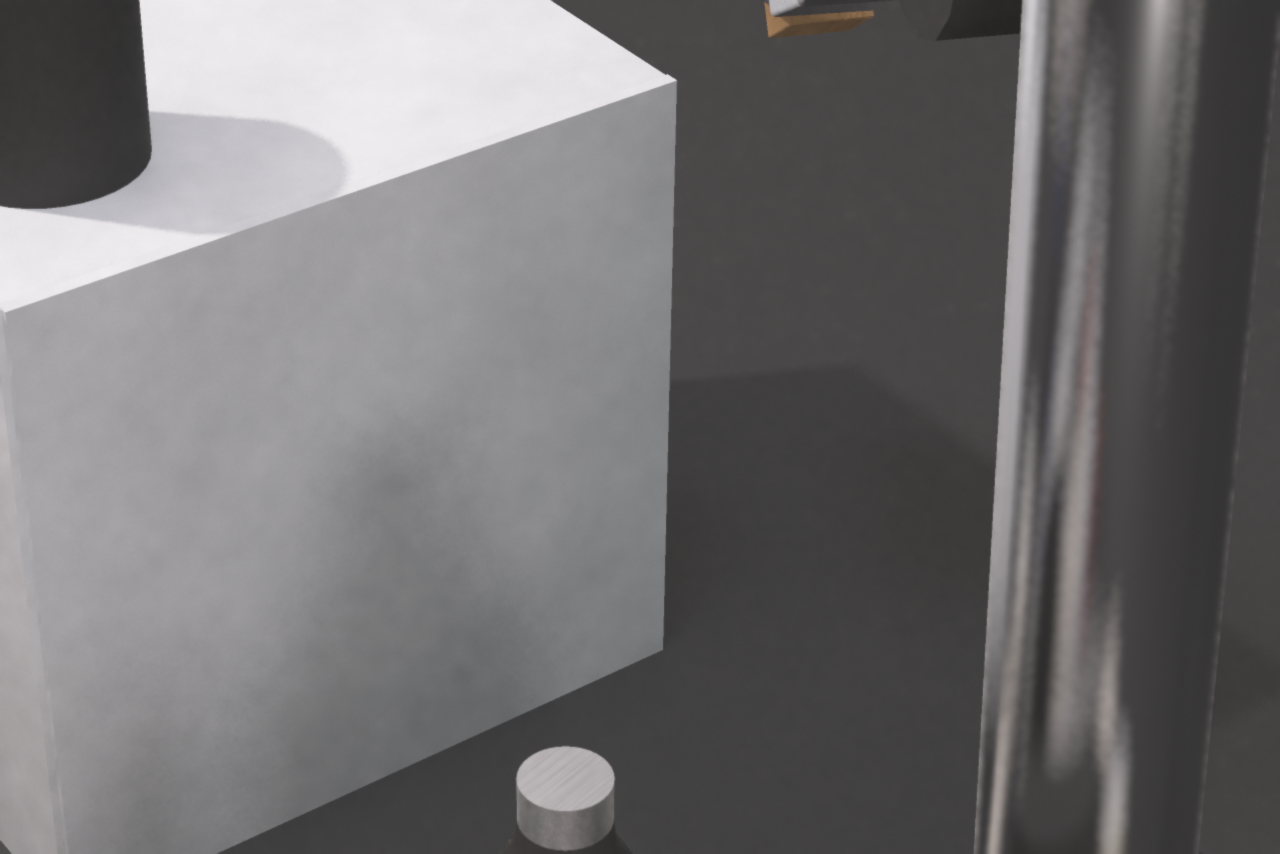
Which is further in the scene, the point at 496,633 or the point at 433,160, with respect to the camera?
the point at 496,633

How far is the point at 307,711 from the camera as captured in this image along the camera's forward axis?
138.8 centimetres

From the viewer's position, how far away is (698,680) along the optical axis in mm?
1499

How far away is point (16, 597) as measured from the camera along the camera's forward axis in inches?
50.12

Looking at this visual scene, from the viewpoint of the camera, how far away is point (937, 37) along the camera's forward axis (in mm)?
1149

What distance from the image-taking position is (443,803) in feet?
4.675

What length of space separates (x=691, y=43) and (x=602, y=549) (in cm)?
65.0

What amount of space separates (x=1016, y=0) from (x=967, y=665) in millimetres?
465

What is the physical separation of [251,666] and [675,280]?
513 mm

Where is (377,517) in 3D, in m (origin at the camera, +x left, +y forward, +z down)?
(0.113, 1.357, 0.039)

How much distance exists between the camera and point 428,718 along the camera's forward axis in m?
1.439

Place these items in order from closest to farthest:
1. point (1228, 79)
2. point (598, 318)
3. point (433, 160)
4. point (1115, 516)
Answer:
point (1228, 79) → point (1115, 516) → point (433, 160) → point (598, 318)

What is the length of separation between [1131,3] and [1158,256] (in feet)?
0.269

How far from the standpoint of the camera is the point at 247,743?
1374 mm

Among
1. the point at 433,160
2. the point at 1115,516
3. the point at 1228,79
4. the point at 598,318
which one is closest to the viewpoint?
the point at 1228,79

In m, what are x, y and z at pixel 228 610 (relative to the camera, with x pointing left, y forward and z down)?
(0.173, 1.329, 0.077)

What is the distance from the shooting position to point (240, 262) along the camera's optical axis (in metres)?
1.244

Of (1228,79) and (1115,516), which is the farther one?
(1115,516)

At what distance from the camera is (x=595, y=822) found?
963mm

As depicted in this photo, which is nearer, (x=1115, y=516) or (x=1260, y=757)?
(x=1115, y=516)

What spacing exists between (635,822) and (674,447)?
0.964ft

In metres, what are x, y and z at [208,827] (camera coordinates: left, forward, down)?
(0.189, 1.384, 0.175)

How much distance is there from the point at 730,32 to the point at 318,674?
78.1 centimetres
